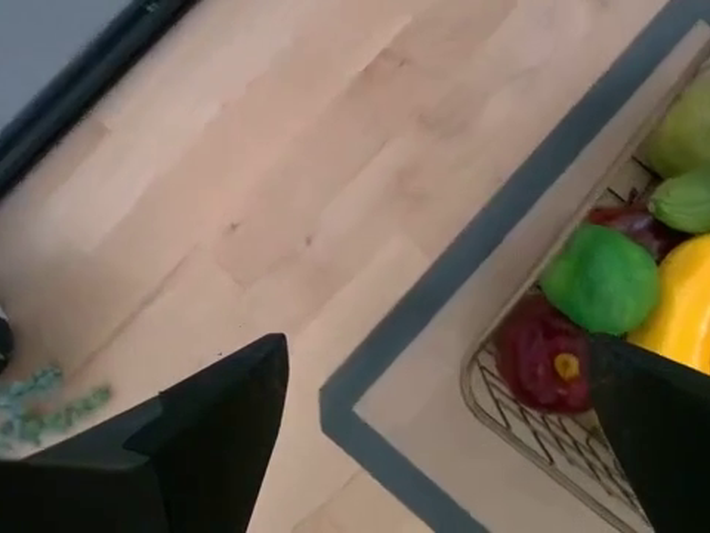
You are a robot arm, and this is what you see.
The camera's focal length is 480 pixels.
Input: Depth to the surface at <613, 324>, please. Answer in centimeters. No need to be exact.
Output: 21 centimetres
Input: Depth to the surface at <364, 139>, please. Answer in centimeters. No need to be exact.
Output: 33 centimetres
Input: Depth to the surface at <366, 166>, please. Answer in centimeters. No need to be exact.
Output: 33 centimetres
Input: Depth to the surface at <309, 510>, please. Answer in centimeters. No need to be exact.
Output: 33 centimetres
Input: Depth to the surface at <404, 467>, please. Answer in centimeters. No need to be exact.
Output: 33 centimetres
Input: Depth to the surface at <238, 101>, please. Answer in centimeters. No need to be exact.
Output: 33 centimetres
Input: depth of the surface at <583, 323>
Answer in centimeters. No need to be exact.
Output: 21 centimetres
